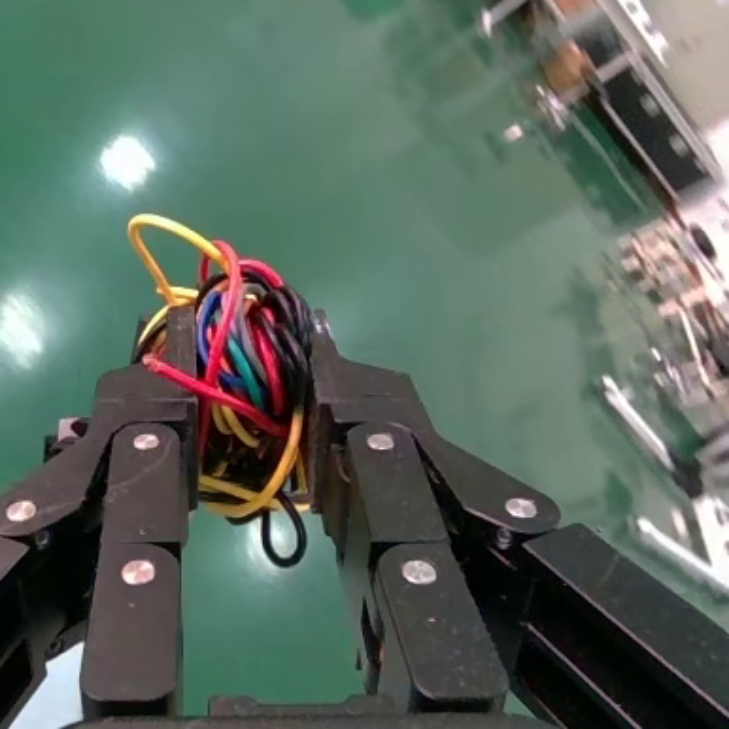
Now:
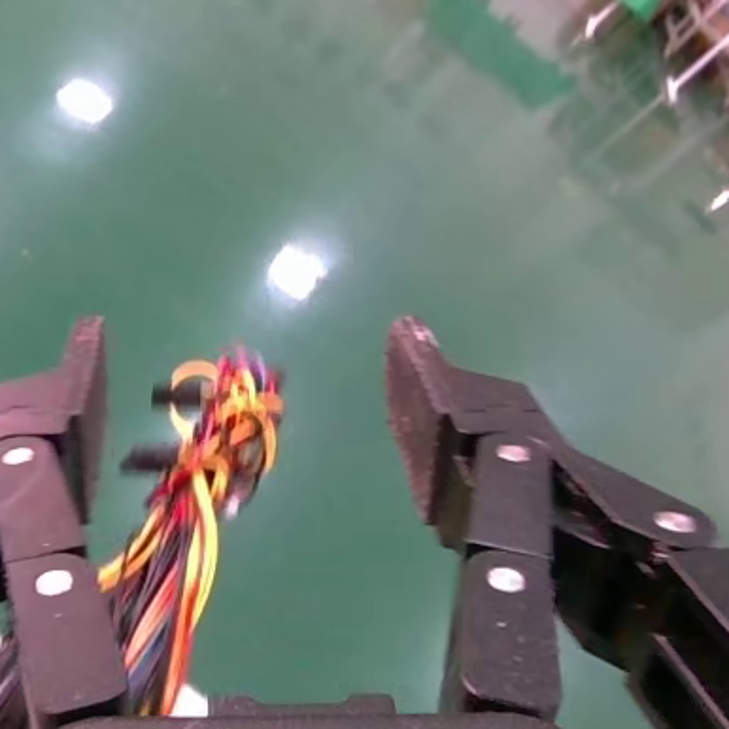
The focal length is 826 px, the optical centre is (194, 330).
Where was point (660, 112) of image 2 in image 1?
[476, 42]
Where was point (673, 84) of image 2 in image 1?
[488, 16]
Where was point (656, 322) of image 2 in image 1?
[434, 232]
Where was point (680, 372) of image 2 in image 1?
[447, 279]
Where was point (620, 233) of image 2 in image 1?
[416, 149]
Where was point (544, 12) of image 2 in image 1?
out of view
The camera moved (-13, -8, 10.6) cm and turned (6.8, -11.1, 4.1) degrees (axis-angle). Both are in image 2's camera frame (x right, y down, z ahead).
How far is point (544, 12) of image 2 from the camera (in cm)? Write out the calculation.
In image 1: out of view, so can't triangulate
Depth by eye ≈ 530.0 cm
